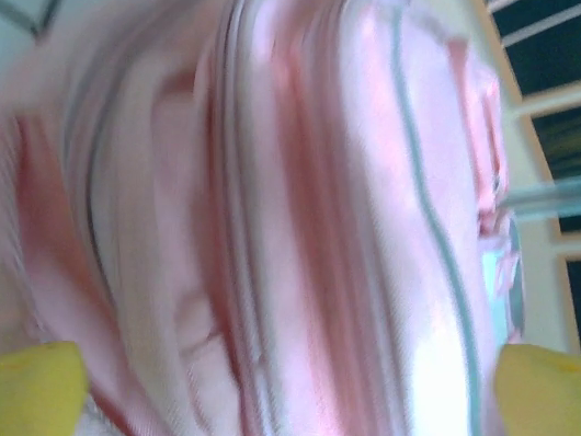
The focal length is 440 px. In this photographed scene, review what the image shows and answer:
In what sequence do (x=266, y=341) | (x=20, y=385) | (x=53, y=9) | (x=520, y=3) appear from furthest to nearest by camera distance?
1. (x=520, y=3)
2. (x=53, y=9)
3. (x=266, y=341)
4. (x=20, y=385)

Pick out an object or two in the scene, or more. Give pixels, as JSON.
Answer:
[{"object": "blurred pink bag", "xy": [296, 204]}]

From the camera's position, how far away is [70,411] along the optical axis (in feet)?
0.293

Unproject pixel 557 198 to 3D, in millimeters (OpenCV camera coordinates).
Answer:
(444, -32, 723)

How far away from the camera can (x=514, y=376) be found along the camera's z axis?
89 millimetres

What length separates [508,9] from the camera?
0.417m

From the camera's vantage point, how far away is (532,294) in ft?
2.359

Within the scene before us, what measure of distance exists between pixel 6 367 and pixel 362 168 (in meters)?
0.091

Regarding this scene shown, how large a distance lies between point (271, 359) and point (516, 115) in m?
0.568

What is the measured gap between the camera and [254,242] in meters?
0.118

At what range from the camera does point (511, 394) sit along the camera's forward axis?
3.57 inches

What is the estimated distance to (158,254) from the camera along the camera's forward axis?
0.397 feet

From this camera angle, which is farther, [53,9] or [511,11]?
[511,11]

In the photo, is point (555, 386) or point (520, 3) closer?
point (555, 386)

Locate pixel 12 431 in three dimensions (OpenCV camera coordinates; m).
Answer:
(-0.046, 0.035, 0.071)

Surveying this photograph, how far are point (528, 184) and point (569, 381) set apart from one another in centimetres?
74.9

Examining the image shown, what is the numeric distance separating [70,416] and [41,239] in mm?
81

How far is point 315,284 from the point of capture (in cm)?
12.2
